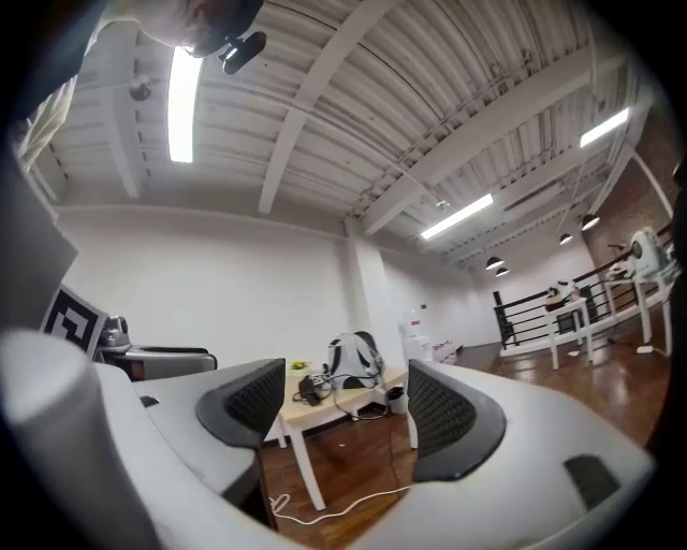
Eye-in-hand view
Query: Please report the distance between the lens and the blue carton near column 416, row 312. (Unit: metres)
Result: Blue carton not found
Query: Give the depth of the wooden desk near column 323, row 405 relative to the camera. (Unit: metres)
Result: 0.79
